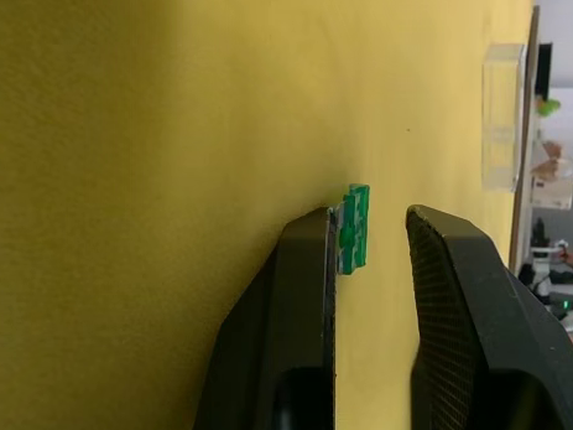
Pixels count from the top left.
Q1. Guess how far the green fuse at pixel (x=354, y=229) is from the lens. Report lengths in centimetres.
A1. 10.6 cm.

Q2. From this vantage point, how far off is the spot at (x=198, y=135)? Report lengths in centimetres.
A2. 6.9 cm.

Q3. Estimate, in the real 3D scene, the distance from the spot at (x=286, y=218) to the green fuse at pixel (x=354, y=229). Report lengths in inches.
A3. 0.9 in.

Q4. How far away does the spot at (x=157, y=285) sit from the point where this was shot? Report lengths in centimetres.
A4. 6.7 cm.

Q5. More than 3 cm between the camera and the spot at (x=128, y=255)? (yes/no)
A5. Yes.

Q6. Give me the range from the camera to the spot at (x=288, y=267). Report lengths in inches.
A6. 3.0 in.

